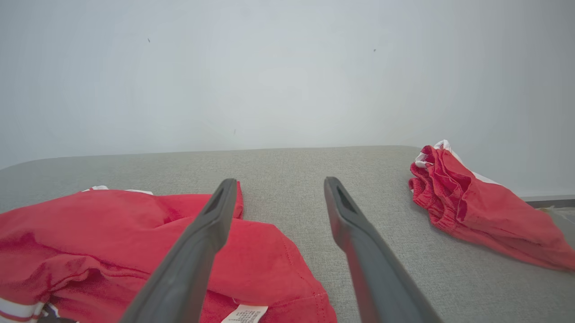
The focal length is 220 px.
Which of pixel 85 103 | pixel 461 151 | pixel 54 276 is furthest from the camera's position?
pixel 461 151

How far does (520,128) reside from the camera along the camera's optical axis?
62.2cm

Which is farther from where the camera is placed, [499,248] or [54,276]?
[499,248]

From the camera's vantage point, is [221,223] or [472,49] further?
[472,49]

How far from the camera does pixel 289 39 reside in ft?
1.750

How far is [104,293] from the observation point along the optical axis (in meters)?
0.170

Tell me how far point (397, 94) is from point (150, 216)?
0.627 metres

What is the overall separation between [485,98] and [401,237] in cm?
61.0

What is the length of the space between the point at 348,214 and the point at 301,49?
56.5 centimetres

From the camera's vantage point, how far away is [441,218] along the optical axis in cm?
24.5

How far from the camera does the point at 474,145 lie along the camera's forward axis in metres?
0.650

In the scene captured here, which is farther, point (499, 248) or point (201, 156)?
point (201, 156)

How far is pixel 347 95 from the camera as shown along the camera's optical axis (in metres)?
0.591

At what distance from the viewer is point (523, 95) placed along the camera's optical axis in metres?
0.580

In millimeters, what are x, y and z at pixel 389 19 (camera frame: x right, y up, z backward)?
(242, 378, -511)

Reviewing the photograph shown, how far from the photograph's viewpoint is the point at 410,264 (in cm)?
22.1

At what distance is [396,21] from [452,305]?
0.597 metres

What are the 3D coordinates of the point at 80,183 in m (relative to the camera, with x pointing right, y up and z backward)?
(-0.348, -0.011, -0.357)

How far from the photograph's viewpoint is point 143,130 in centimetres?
63.3

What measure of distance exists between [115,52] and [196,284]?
72.6 cm

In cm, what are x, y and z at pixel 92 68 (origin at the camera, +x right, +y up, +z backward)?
(-51.7, 28.9, -55.9)

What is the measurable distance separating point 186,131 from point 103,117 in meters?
0.240

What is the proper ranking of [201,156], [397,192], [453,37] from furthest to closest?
[453,37], [201,156], [397,192]
